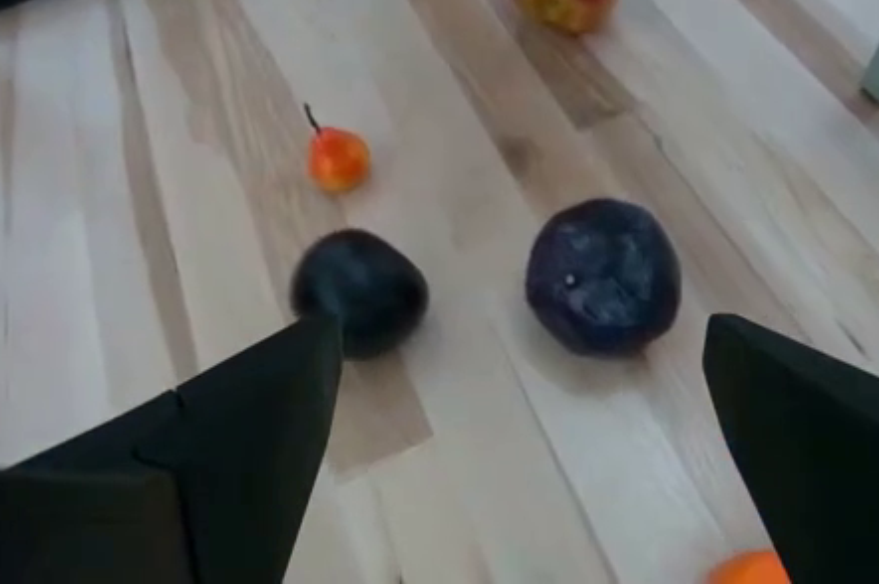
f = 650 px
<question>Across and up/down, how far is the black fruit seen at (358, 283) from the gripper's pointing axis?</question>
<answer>Left by 5.4 cm; down by 5.5 cm.</answer>
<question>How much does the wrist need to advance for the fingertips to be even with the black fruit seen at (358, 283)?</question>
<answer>14.0 cm.</answer>
